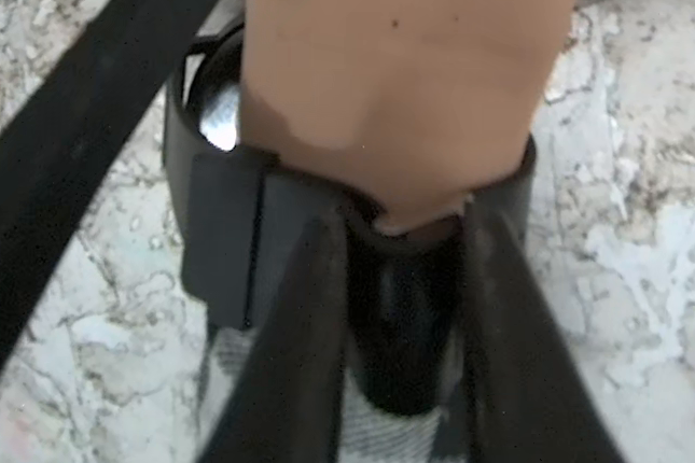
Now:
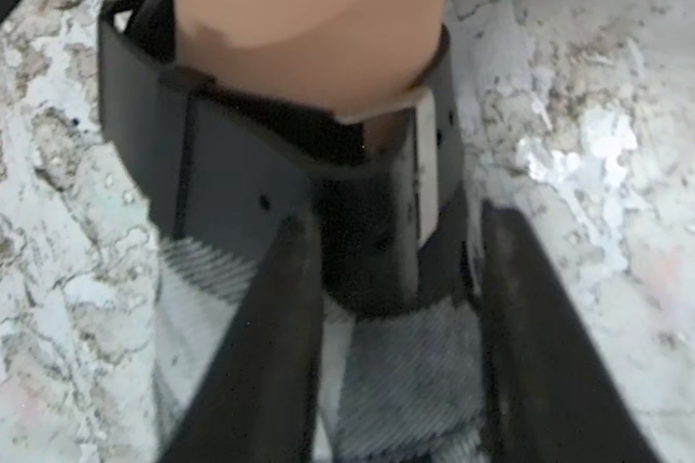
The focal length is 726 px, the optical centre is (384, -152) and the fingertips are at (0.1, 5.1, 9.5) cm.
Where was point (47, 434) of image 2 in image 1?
out of view
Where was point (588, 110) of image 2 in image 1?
[667, 205]
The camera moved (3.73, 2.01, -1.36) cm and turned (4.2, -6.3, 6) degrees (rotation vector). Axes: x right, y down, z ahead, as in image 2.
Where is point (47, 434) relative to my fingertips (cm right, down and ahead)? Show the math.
Same point in image 1: out of view, so can't triangulate
Depth: about 18.7 cm
Right of the camera: about -8.7 cm
Down from the camera: about 14.1 cm
Offset = (right, down, depth) - fingertips = (-8.7, 14.1, 18.7) - (0.1, 5.1, 9.5) = (-8.8, 9.0, 9.2) cm
Between the fingers? no
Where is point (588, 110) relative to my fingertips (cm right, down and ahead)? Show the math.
Same point in image 1: (667, 205)
Lens distortion: small
Corrected for the turn = (667, 205) rotated by (-4.2, 6.3, -6) degrees = (820, 256)
Shift in x = 820 - 588 = 232 px
Pixels from centre = 820 - 384 = 436 px
Depth = (focal length * move right - pixels from centre * move ahead) / shift = (726 * 3.73 - 436 * (-1.36)) / 232 = (2707.98 - (-592.96)) / 232 = 3300.94 / 232 = 14.2 cm
Right of the camera: about 4.0 cm
Down from the camera: about 4.8 cm
Offset = (right, down, depth) - fingertips = (4.0, 4.8, 14.2) - (0.1, 5.1, 9.5) = (3.9, -0.3, 4.7) cm
Between the fingers? no
